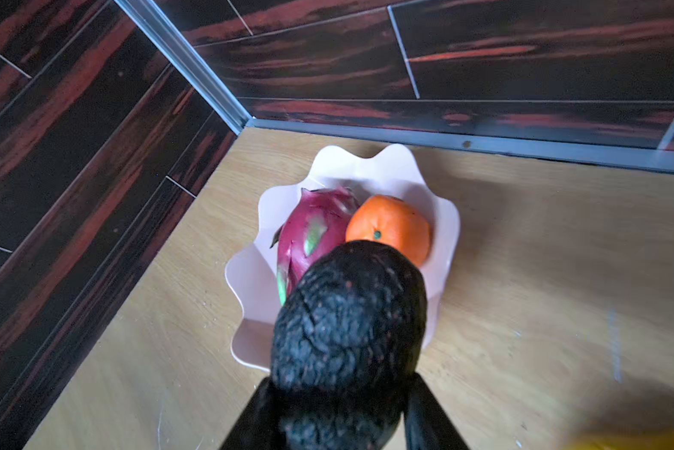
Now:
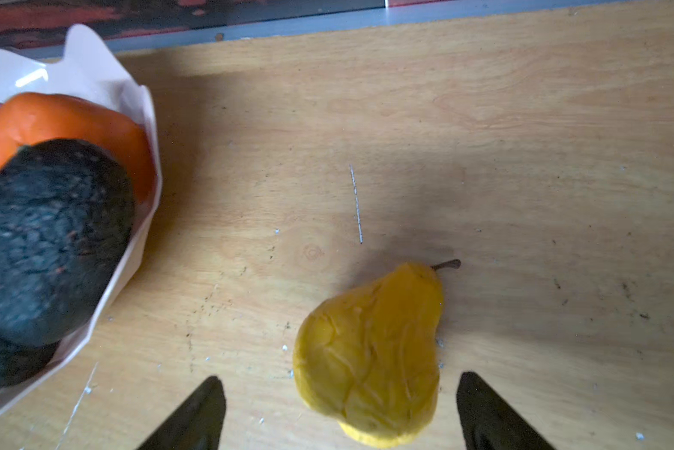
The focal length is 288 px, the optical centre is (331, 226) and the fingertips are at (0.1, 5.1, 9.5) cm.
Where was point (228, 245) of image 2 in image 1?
[467, 328]
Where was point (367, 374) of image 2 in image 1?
out of view
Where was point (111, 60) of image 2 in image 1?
[414, 170]
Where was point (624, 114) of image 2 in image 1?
out of view
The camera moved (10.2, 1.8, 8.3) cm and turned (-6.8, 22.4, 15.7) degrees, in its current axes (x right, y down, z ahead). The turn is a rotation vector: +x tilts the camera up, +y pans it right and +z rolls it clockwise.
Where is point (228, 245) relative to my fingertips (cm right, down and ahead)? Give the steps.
Same point in image 1: (467, 328)
Lens distortion: small
With the camera's turn undone = (467, 328) rotated by (6.8, -22.4, -15.7) degrees = (359, 262)
Disparity in x = 359 - 228 = 131 px
Pixels from centre = 359 - 331 = 28 px
Depth = (focal length * move right - pixels from centre * move ahead) / disparity = (288 * 10.2 - 28 * 8.3) / 131 = (2937.6 - 232.4) / 131 = 2705.2 / 131 = 20.7 cm
Right of the camera = (x - centre x) * depth / focal length = (228 - 331) * 20.7 / 288 = -7.4 cm
Down from the camera = (y - centre y) * depth / focal length = (245 - 226) * 20.7 / 288 = 1.4 cm
From the fingertips = (right, down, depth) - fingertips = (-7.4, 1.4, 20.7) - (0.1, 5.1, 9.5) = (-7.5, -3.7, 11.2) cm
Between the fingers? no
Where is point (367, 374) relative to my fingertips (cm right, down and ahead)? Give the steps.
Same point in image 1: out of view, so can't triangulate
Depth by eye: about 10.9 cm
Right of the camera: about 1.3 cm
Down from the camera: about 5.2 cm
From the fingertips = (right, down, depth) - fingertips = (1.3, 5.2, 10.9) - (0.1, 5.1, 9.5) = (1.2, 0.1, 1.4) cm
Between the fingers? maybe
